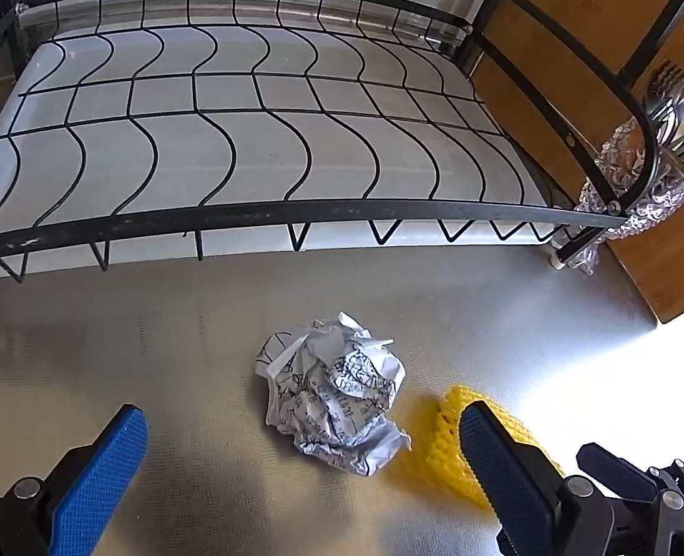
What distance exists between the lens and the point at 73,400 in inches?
5.14

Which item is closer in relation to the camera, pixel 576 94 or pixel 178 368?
pixel 178 368

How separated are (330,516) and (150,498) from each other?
0.253ft

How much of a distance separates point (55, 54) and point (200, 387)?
0.257 metres

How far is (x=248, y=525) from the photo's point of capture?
5.16 inches

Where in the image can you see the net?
(443, 446)

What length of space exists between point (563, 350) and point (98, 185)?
0.295 metres

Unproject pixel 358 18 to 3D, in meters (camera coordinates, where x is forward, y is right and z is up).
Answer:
(0.294, 0.021, 0.237)

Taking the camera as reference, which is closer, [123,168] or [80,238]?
[80,238]

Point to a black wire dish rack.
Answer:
(243, 146)

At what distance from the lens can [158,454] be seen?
0.134 meters

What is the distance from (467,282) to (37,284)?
0.797 ft

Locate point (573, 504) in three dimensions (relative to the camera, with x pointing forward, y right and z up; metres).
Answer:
(0.060, 0.050, -0.046)

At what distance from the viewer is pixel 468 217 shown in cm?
15.1

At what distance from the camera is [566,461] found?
7.59 inches

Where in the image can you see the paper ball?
(337,397)

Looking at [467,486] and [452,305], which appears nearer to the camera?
[467,486]

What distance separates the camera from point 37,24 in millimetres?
182

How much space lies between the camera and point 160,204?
0.492 feet

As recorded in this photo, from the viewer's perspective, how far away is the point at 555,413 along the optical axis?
208 millimetres
